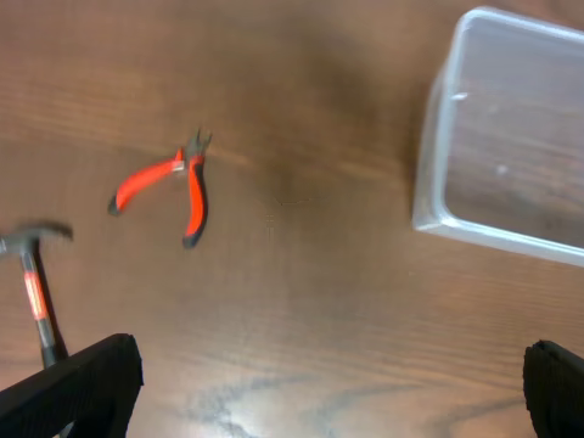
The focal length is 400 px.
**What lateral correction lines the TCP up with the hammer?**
left by 26.6 centimeters

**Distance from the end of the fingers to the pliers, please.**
31.7 centimeters

